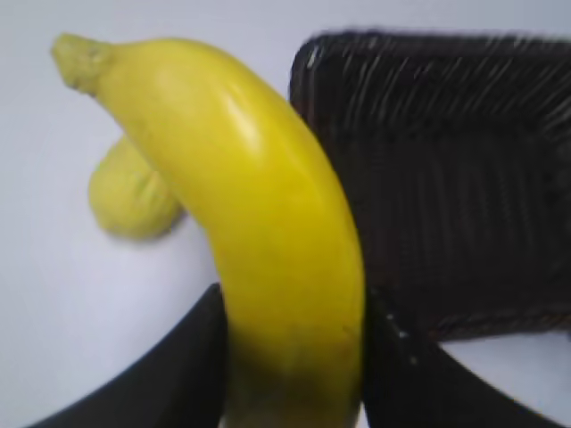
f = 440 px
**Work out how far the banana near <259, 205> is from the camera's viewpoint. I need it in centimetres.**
9.0 centimetres from the camera.

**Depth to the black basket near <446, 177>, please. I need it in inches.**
It's 16.1 inches away.

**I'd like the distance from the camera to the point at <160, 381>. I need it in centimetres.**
Close to 7.3 centimetres.

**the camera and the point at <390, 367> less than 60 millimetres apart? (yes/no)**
No.

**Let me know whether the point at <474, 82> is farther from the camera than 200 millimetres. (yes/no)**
Yes.

